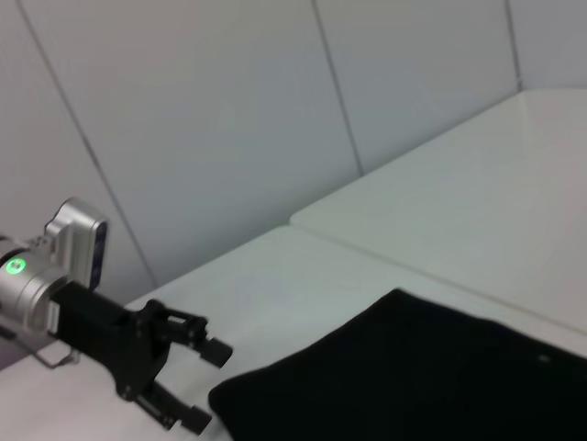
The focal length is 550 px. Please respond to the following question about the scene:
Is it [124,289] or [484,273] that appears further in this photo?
[124,289]

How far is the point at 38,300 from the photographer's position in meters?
0.436

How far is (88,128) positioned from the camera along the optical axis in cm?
77.5

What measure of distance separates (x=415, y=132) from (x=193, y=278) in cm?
49.1

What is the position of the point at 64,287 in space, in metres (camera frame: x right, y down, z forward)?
(-0.190, 0.053, 0.454)

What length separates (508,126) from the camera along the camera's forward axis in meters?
0.956

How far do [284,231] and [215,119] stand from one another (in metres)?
0.201

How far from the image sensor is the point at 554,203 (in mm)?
665

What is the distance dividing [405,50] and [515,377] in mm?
674

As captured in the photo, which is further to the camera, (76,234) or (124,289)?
(124,289)

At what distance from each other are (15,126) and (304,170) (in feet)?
1.420

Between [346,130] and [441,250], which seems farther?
[346,130]

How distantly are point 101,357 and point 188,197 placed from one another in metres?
0.445

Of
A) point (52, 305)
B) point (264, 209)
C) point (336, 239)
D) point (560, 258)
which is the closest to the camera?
point (52, 305)

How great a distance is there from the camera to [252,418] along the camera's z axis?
478 millimetres

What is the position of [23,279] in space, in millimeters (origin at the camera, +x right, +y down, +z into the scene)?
(-217, 46, 442)

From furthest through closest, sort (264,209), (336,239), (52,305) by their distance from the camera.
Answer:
(264,209) > (336,239) > (52,305)

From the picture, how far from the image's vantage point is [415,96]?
99.5cm

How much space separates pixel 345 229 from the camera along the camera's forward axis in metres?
0.781

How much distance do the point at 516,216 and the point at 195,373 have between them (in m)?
0.409

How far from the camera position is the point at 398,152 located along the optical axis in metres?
1.010

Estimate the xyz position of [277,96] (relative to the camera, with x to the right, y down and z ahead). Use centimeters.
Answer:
(-3.4, -19.9, 88.0)

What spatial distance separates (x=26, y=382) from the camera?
0.665 metres
